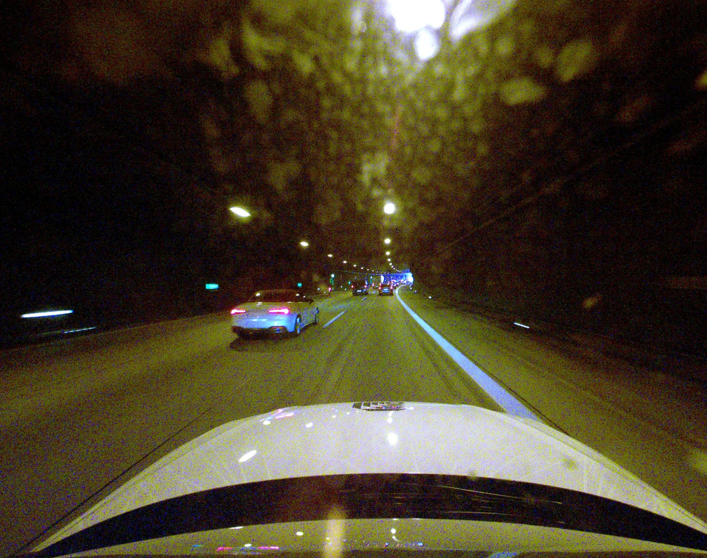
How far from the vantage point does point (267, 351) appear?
7.28 metres

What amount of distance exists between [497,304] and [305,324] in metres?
8.90

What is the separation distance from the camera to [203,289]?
65.5ft

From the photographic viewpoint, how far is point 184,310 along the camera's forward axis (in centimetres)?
1793

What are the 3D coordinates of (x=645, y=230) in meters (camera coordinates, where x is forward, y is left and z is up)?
(5.82, -5.73, 0.94)

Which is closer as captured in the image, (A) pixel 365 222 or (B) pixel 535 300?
(B) pixel 535 300

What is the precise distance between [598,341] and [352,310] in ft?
42.0

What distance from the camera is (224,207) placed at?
14079mm

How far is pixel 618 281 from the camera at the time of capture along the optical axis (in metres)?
6.60

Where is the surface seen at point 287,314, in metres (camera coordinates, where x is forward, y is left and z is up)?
(8.47, 1.72, -0.92)

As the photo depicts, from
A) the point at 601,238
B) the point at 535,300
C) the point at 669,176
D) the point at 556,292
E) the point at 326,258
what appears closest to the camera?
the point at 669,176

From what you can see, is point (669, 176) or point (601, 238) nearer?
point (669, 176)

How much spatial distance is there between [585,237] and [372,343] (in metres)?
6.03

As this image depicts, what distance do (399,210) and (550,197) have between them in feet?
25.2

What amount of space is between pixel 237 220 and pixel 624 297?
52.2ft

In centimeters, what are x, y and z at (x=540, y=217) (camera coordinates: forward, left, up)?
(979, -604, 195)

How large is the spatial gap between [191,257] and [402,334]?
48.8ft

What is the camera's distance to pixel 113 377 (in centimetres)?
559

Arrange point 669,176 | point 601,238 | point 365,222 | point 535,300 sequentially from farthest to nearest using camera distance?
1. point 365,222
2. point 535,300
3. point 601,238
4. point 669,176

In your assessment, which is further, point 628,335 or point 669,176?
point 628,335

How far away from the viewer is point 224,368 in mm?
5961

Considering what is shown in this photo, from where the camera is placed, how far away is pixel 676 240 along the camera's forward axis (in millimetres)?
5190

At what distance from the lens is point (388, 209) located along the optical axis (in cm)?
1489
